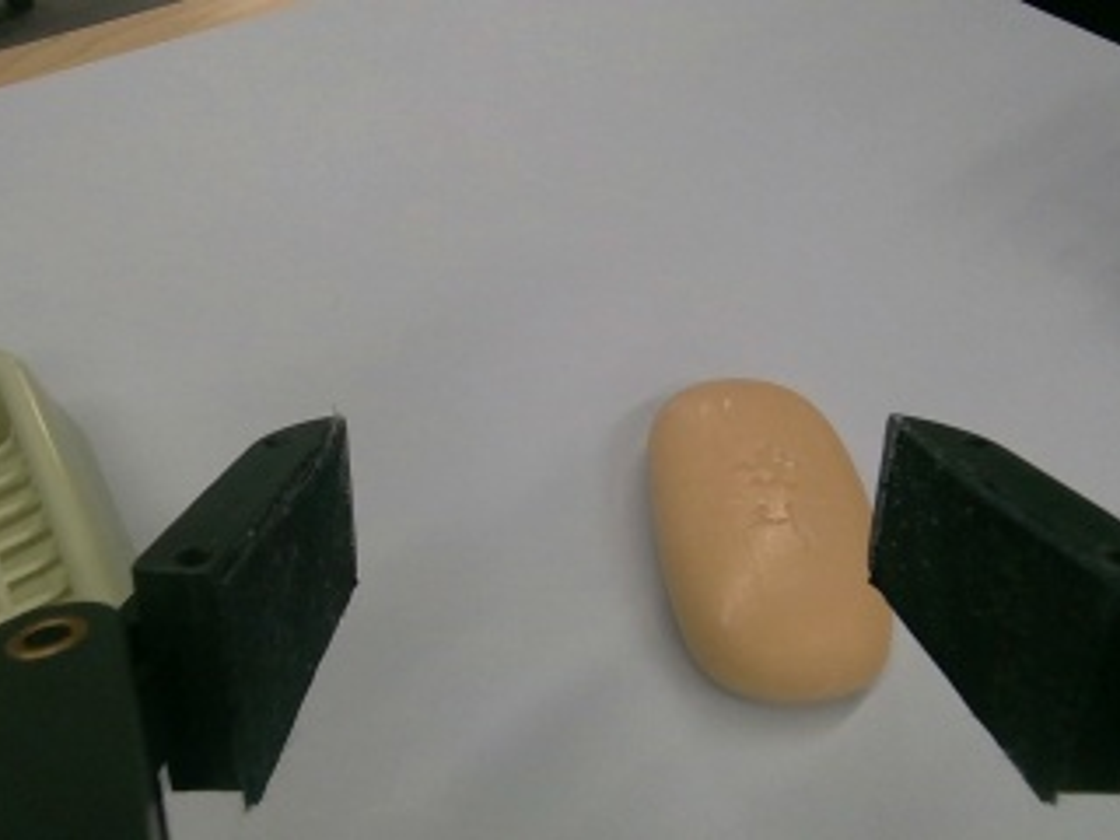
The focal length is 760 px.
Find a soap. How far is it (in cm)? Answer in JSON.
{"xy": [761, 537], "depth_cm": 18.6}
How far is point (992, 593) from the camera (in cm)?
7.8
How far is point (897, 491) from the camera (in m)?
0.09
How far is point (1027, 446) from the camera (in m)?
0.23
